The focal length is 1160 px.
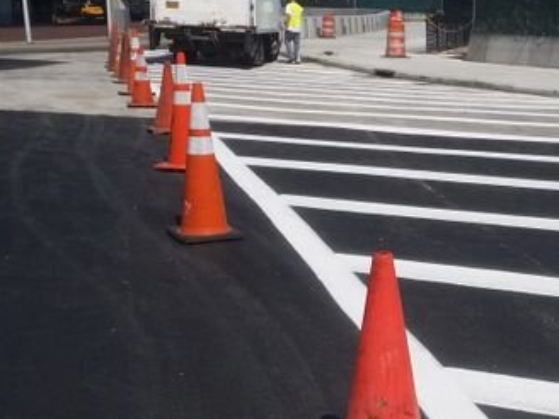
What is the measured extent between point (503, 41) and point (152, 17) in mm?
8784

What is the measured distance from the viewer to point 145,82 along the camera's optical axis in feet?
59.8

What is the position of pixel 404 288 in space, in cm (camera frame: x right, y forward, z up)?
(79, 730, -50)

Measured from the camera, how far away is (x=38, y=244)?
844cm

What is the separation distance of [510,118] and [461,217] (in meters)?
7.46

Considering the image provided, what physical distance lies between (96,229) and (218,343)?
3037mm

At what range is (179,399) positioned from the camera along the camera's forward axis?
17.7ft

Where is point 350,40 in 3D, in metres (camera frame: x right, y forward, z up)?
(2.81, 46.21, 6.67)

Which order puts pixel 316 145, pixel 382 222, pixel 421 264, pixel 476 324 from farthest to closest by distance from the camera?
pixel 316 145
pixel 382 222
pixel 421 264
pixel 476 324

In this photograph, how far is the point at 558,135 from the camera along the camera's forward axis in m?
14.6

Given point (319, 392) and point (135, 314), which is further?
point (135, 314)

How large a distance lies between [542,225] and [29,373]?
477 cm

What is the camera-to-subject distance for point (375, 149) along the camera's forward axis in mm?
13501

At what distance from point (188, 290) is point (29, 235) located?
1.98 m

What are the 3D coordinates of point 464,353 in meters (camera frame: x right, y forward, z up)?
(0.97, 6.07, -0.76)

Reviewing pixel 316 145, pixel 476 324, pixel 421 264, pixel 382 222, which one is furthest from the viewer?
pixel 316 145

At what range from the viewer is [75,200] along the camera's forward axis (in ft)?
33.5

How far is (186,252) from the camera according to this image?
824 centimetres

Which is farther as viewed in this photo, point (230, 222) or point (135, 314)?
point (230, 222)

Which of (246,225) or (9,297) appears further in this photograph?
(246,225)

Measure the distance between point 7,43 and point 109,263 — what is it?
158 ft

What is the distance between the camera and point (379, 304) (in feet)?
15.0

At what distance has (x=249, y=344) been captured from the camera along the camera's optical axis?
20.4 ft
